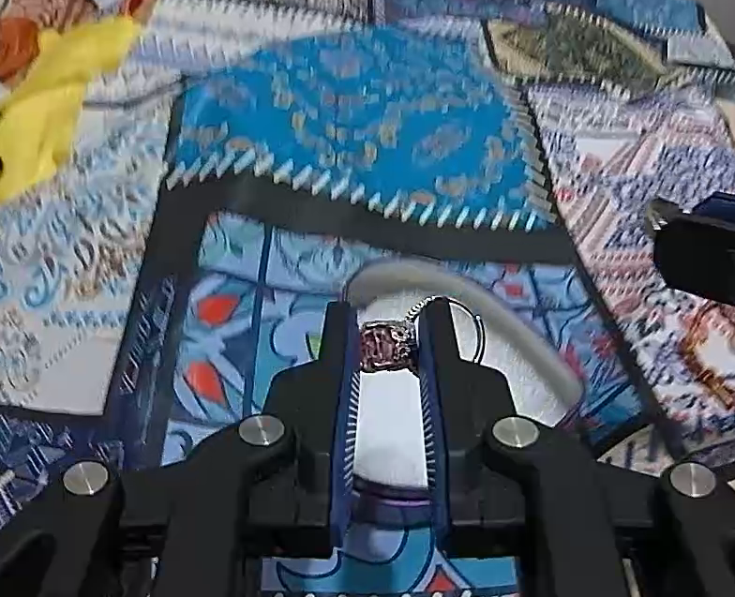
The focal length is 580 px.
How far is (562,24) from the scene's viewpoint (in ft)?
1.680

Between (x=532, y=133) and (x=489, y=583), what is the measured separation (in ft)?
0.899

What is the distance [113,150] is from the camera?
27.0 centimetres

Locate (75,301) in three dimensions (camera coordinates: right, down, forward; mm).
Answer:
(-139, 7, 251)

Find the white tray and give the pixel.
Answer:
[509,356]

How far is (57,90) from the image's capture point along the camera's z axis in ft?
1.205

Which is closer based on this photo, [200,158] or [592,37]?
[200,158]

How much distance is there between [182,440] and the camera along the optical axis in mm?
203

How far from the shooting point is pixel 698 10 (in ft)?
2.294

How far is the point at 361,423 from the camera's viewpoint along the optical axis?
19.3 centimetres

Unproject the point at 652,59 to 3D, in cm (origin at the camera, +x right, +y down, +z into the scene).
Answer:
(31.6, -25.0, 53.6)

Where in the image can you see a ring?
(385, 347)

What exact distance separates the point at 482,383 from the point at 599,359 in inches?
6.48

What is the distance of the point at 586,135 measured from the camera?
0.364m

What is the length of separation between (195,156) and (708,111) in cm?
35.1

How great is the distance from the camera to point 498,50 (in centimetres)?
46.8

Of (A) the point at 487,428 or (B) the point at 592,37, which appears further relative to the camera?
(B) the point at 592,37

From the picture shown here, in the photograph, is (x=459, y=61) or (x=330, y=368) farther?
(x=459, y=61)

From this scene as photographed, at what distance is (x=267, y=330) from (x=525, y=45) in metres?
0.391
